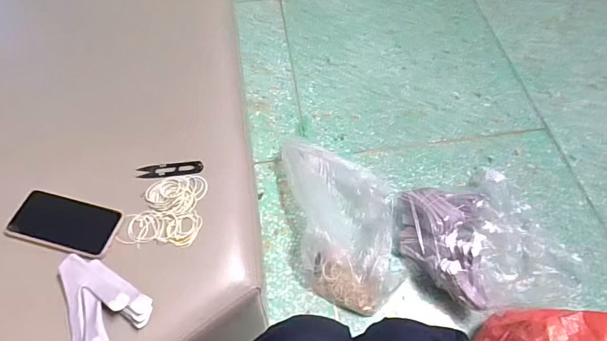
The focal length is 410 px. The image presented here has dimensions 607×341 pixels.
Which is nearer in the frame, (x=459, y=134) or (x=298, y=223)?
(x=298, y=223)

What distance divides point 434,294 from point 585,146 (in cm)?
73.6

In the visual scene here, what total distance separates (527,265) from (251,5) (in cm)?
122.4

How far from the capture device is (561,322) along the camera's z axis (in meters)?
0.762

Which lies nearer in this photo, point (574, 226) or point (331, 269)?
point (331, 269)

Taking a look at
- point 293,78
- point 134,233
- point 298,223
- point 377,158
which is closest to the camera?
point 134,233

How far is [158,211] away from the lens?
62.2cm

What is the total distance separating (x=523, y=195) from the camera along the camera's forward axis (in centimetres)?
113.7

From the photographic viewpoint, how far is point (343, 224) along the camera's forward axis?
101.4 cm

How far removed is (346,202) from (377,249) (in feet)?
0.487

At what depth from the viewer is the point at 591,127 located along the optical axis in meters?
1.300

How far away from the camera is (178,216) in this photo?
0.617 metres

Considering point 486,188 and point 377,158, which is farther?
point 377,158

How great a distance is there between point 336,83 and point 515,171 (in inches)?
23.31

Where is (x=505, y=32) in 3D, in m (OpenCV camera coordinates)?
(0.737, -0.504, 1.509)

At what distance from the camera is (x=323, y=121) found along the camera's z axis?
1.231 meters

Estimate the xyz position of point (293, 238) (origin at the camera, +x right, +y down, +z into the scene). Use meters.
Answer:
(-0.025, 0.167, 1.026)

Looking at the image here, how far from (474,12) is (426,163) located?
753mm

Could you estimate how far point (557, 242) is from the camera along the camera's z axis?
3.463 ft

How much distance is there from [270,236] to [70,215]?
0.499 m

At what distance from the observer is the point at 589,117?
4.326 feet

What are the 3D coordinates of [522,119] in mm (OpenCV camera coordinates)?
(692, -162, 1307)

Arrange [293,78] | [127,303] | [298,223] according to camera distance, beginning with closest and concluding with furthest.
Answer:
[127,303] < [298,223] < [293,78]
